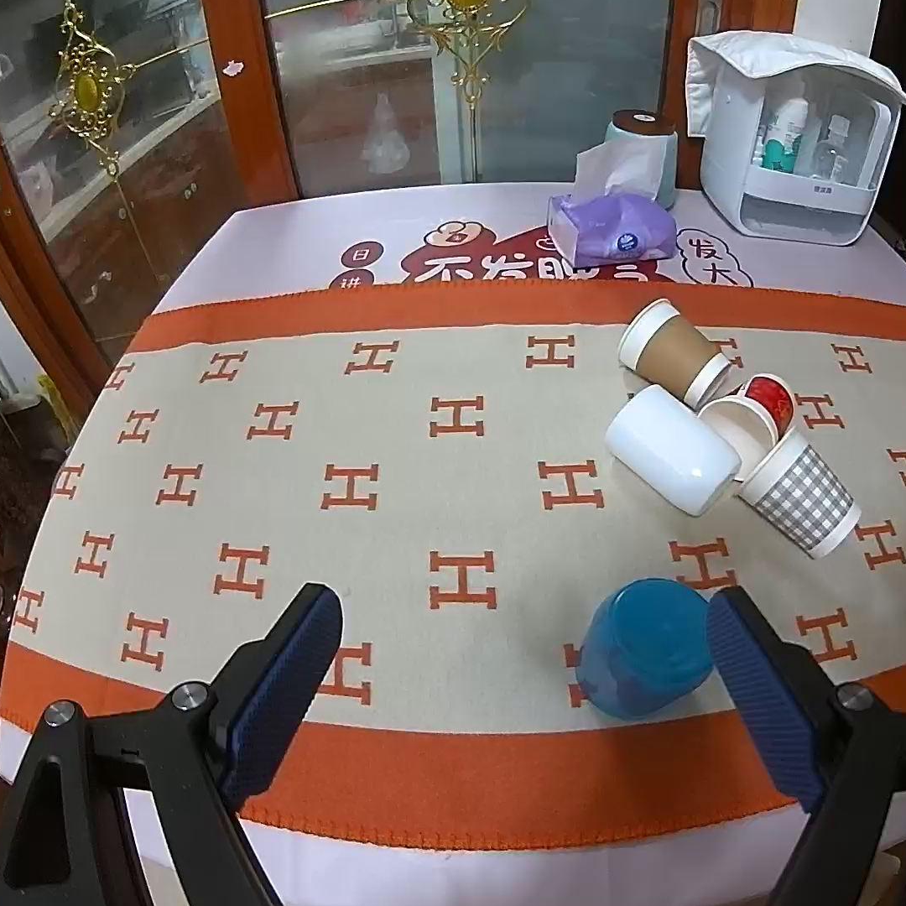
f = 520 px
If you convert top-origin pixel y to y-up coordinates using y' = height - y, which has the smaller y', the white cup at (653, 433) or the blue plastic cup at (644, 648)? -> the blue plastic cup
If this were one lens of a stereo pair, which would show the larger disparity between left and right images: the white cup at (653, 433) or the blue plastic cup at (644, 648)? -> the blue plastic cup
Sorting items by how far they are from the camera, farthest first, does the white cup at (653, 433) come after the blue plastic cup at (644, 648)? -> no
